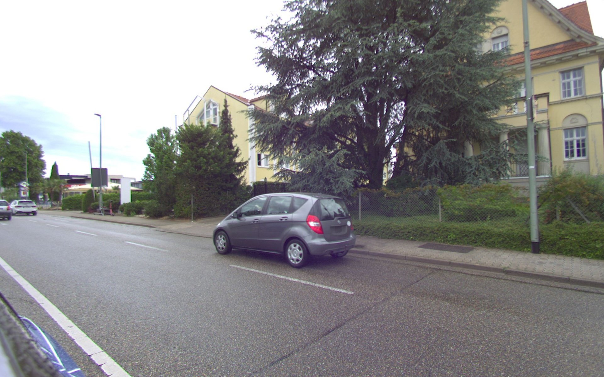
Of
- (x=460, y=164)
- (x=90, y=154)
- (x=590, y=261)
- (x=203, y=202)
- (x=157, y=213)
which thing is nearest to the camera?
(x=590, y=261)

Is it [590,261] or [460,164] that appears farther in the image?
[460,164]

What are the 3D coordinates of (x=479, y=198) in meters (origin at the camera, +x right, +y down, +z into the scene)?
(6.02, 0.35, 10.36)

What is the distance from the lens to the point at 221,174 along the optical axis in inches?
801

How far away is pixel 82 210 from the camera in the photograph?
31.4 meters

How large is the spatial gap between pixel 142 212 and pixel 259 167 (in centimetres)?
1327

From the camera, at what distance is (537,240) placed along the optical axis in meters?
7.47

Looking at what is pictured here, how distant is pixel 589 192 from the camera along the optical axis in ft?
23.6

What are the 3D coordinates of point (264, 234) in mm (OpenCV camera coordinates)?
(-759, 1035, 7150)

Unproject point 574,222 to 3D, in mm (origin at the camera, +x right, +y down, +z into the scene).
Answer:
(6974, 860, 7887)

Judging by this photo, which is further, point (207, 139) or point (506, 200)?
point (207, 139)

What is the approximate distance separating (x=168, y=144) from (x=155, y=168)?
413cm

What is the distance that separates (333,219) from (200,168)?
14.5m

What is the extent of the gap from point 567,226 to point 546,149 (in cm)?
1175

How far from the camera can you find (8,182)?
2909 inches

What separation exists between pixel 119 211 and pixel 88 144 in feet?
32.8

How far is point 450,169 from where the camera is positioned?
1375 cm

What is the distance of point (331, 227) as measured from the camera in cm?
598

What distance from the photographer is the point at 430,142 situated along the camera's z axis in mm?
15071

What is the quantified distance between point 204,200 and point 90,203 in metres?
19.6

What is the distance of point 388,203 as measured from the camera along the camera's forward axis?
13211mm

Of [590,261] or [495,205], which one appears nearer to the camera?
[590,261]

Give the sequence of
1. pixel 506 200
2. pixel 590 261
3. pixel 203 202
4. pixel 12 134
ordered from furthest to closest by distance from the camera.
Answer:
1. pixel 12 134
2. pixel 203 202
3. pixel 506 200
4. pixel 590 261
